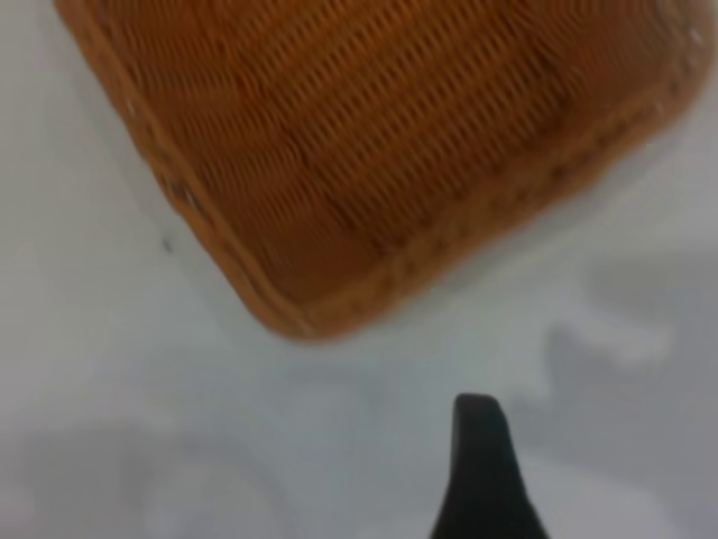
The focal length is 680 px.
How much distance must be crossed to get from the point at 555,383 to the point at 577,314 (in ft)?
0.112

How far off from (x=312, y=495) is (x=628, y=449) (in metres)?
0.157

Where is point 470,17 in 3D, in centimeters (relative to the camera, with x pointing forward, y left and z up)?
(33.9, -5.8, 12.7)

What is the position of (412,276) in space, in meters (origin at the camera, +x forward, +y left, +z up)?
(0.251, -0.022, -0.001)

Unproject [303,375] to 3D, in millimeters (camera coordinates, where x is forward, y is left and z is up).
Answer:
(361, 26, -54)

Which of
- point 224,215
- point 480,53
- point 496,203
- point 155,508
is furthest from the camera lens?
point 155,508

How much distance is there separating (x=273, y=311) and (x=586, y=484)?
0.568ft

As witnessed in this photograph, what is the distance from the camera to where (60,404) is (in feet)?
1.318

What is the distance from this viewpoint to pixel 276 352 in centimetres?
36.6

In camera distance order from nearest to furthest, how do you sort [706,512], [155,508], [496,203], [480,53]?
[496,203], [706,512], [480,53], [155,508]

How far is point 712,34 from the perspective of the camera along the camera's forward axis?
0.235 m

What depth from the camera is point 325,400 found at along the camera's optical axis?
35.7 centimetres

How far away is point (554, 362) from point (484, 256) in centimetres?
6.1

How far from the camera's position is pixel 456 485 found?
94 mm

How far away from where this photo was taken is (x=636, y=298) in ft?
1.047

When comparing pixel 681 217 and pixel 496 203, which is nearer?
pixel 496 203

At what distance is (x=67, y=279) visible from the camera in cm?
40.4

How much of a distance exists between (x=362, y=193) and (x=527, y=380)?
4.88 inches

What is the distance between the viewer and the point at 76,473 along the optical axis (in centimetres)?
39.7

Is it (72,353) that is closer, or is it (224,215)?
(224,215)

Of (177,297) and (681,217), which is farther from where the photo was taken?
(177,297)

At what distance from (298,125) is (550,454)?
0.207m

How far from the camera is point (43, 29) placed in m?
0.417
